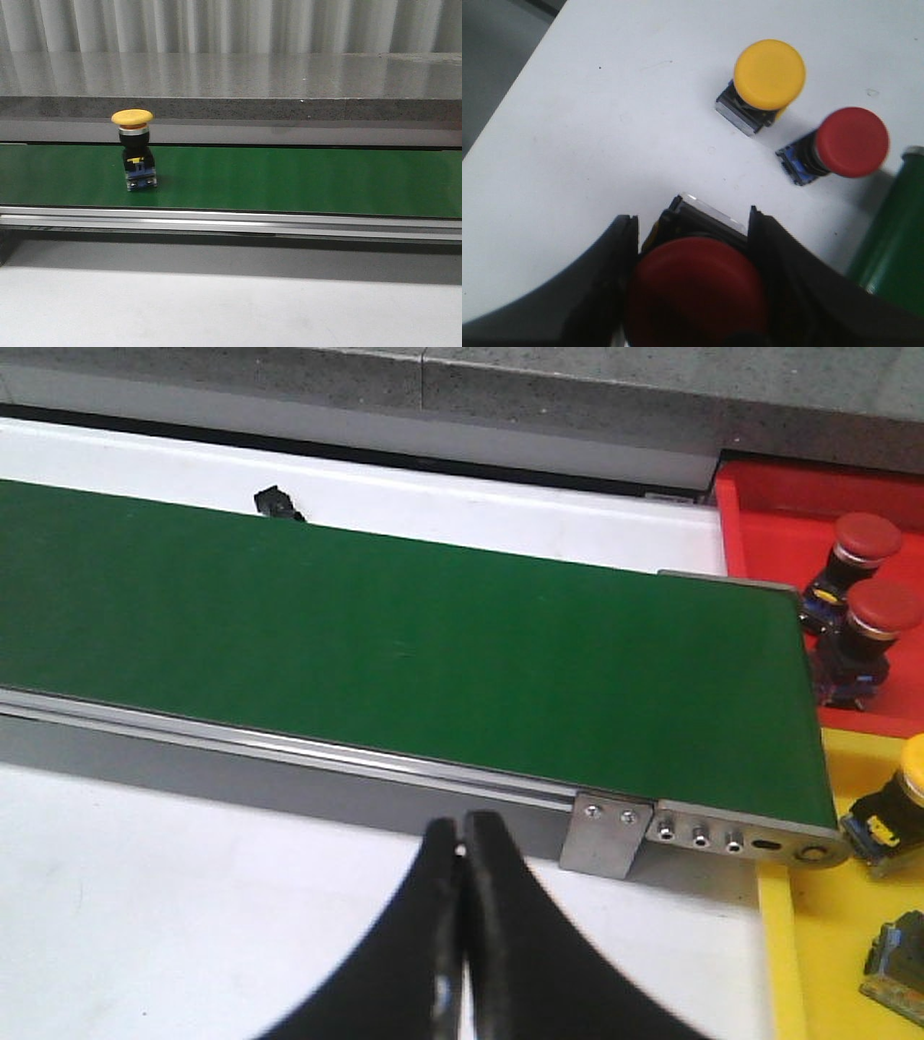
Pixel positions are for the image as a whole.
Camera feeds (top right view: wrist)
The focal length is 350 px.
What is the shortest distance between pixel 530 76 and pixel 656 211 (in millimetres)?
132

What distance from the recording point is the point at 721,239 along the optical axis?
12.7 centimetres

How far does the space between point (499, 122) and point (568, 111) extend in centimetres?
4.8

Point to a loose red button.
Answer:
(841,145)

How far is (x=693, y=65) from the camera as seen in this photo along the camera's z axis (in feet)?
0.856

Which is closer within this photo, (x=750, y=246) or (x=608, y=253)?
(x=608, y=253)

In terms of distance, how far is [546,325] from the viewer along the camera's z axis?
0.198 ft

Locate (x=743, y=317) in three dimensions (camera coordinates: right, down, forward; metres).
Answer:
(0.013, 0.042, 0.095)

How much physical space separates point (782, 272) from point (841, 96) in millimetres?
205

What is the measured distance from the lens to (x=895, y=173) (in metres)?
0.256

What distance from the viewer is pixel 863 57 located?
26.6cm

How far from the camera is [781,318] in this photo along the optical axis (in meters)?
0.090

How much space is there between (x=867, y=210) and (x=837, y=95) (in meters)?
0.085

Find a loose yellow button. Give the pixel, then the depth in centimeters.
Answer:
[765,79], 18.3 centimeters

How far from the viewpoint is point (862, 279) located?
18.3 centimetres

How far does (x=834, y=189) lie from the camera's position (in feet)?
0.829

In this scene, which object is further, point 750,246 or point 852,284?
point 750,246

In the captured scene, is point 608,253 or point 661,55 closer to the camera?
point 608,253

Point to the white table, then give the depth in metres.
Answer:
(607, 109), 0.255 metres

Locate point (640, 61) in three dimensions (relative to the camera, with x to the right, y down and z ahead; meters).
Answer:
(-0.039, -0.071, 0.260)
